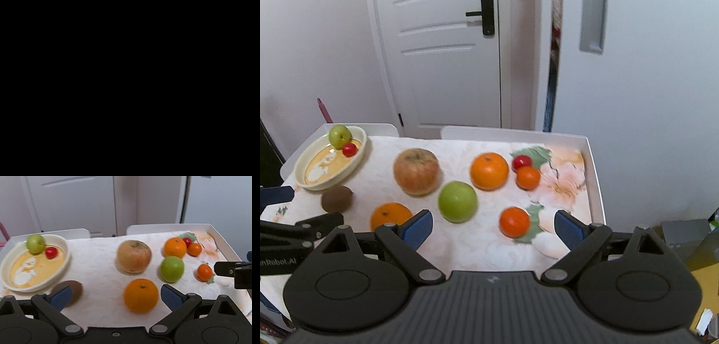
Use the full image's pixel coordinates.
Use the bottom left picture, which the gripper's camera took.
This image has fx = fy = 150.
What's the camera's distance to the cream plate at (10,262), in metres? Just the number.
0.335
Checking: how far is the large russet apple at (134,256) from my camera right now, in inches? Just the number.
11.2
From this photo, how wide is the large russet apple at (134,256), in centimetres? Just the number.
7.1
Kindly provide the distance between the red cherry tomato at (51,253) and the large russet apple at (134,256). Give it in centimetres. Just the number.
21.3
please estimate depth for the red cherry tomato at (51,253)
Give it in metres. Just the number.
0.352
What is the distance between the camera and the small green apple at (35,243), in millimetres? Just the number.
354
